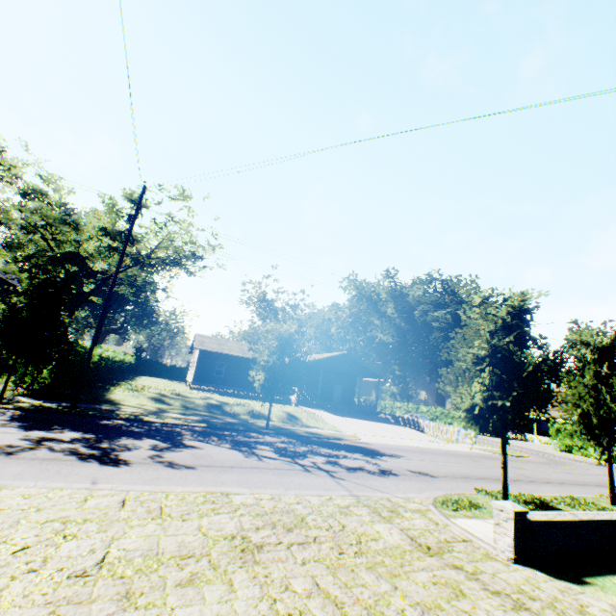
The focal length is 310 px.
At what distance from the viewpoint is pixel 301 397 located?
116 feet

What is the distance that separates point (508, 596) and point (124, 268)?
27262 millimetres

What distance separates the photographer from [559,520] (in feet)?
20.8

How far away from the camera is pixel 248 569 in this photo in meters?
4.34

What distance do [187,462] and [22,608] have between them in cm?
617

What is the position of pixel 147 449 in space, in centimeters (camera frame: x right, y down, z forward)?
(-509, 448, 978)

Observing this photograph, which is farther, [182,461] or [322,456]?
[322,456]

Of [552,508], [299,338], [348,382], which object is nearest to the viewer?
[552,508]

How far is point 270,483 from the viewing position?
820 centimetres

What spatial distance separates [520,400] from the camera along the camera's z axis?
9336mm

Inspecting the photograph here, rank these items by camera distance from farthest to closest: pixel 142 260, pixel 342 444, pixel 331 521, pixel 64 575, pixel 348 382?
pixel 348 382 → pixel 142 260 → pixel 342 444 → pixel 331 521 → pixel 64 575

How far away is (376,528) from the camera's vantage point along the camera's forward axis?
6.27 metres

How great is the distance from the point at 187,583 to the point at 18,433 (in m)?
9.07

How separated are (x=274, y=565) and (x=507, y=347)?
30.9 feet

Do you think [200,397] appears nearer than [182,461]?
No

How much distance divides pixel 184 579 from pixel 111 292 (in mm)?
15057

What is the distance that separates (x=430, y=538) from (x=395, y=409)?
5721 centimetres

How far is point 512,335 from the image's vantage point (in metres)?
9.68

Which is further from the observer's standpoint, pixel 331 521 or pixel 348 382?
pixel 348 382

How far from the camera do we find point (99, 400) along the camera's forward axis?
18.4 meters

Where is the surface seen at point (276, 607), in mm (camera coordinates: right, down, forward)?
(-359, 3439, 3533)

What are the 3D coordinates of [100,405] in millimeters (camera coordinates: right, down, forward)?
(-11133, 5244, 16531)

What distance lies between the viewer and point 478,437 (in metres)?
38.7
